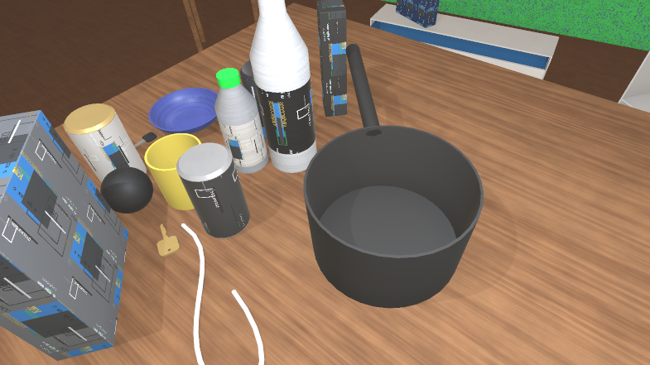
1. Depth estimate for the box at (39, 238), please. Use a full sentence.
The estimated depth of the box at (39, 238) from the camera is 35.0 cm.
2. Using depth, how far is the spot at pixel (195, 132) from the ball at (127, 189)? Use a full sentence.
In the real scene, the spot at pixel (195, 132) and the ball at (127, 189) are separated by 17.5 cm, point to point.
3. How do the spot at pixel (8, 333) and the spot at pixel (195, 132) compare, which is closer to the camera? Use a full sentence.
In the comparison between the spot at pixel (8, 333) and the spot at pixel (195, 132), the closer to the camera is the spot at pixel (8, 333).
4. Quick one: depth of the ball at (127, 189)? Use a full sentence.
Along the camera's viewing axis, the ball at (127, 189) is 52.9 cm out.
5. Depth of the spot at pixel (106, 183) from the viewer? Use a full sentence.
The spot at pixel (106, 183) is at a depth of 53.0 cm.
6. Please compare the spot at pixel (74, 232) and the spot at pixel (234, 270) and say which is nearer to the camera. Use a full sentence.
In this photo, of the spot at pixel (74, 232) and the spot at pixel (234, 270), the one closer to the camera is the spot at pixel (74, 232).
